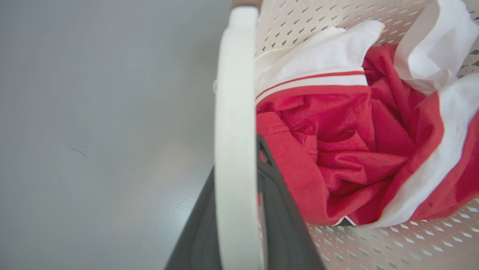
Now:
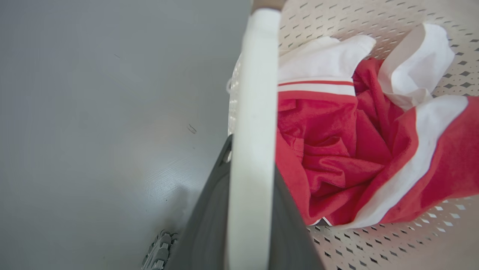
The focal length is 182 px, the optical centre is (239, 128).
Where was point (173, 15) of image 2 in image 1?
[175, 97]
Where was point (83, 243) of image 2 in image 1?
out of view
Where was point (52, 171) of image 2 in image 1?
out of view
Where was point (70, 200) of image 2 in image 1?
out of view
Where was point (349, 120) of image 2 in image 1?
moved
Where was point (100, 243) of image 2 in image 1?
out of view
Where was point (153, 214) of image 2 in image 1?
out of view
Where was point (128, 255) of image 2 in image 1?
out of view
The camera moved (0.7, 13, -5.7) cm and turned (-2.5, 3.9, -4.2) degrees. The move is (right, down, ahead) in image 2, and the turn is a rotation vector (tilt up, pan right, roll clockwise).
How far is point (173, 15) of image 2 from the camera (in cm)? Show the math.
In image 1: (175, 97)
Lens distortion: small
Without the rotation = (175, 97) rotated by (2.5, -3.9, 4.2) degrees = (163, 83)
Disparity in y = 83 - 15 = 68 px
Pixels from centre = 83 - 128 = -45 px
Depth = (focal length * move down - pixels from centre * move ahead) / disparity = (182 * 13 - (-45) * (-5.7)) / 68 = (2366 - 256.5) / 68 = 2109.5 / 68 = 31.0 cm
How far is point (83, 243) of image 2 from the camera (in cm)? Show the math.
In image 1: out of view, so can't triangulate
Depth ~ 32.6 cm
